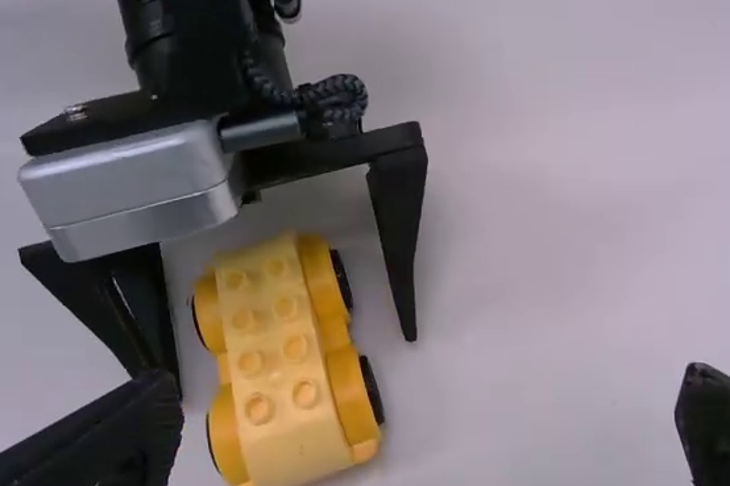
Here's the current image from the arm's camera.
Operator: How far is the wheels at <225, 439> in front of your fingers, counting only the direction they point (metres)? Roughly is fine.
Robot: 0.05
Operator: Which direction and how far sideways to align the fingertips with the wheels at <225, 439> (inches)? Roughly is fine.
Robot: left: 3
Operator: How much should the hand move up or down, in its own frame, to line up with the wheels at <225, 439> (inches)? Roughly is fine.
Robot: down: 3
